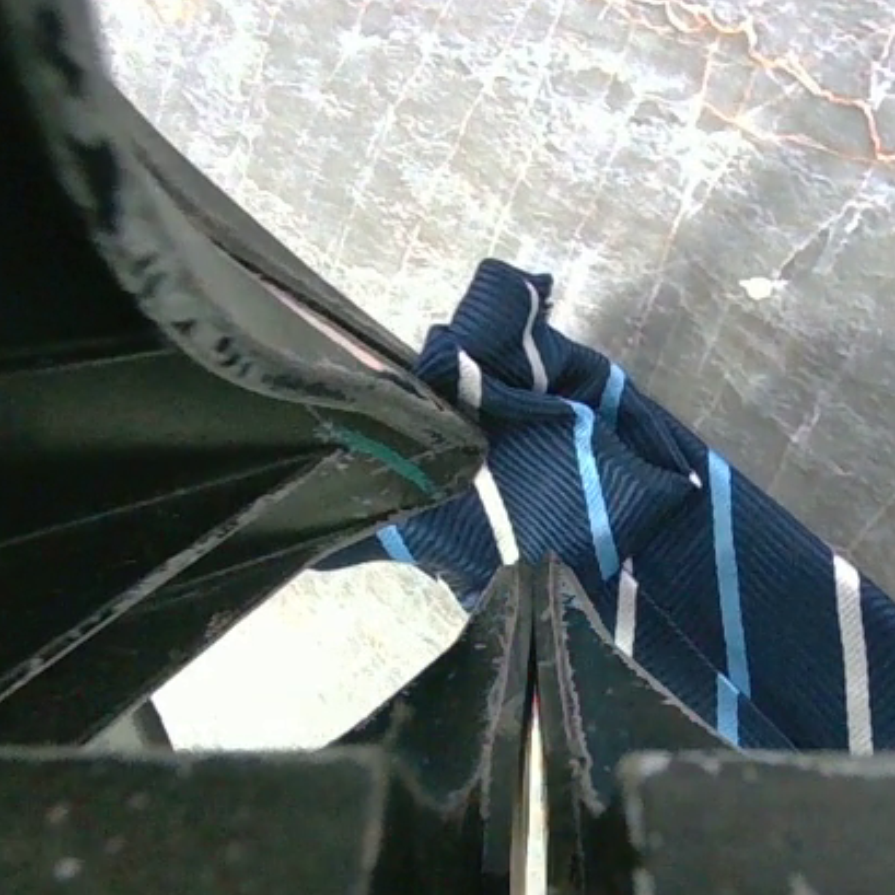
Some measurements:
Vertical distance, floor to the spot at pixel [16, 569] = 9.0cm.
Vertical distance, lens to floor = 14.2cm.
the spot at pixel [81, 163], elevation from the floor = 11.6cm.
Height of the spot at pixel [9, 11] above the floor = 12.2cm.
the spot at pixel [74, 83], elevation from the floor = 11.9cm.
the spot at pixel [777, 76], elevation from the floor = 0.0cm.
